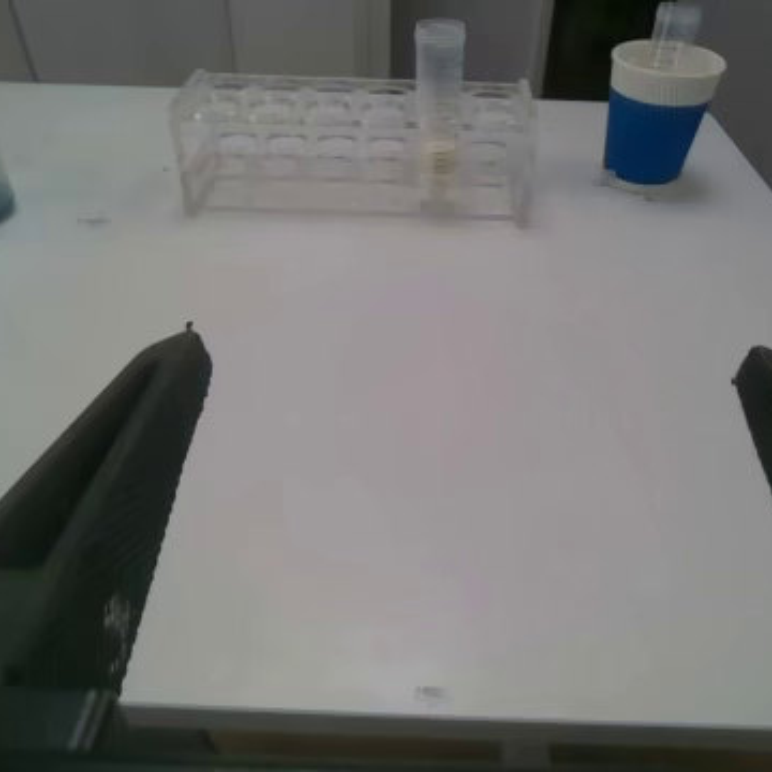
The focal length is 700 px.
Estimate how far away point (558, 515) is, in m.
0.298
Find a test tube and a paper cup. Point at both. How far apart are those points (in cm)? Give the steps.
Test tube: at (432, 54), depth ≈ 43.2 cm
Paper cup: at (661, 99), depth ≈ 47.4 cm
Difference in the image plane ≈ 15.8 cm
Depth difference = 47.4 − 43.2 = 4.2 cm
Total distance = √(difference in the image plane² + depth difference²) = √(15.8² + 4.2²) = 16.3 cm
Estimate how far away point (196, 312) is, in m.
0.399
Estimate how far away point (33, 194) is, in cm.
50.2
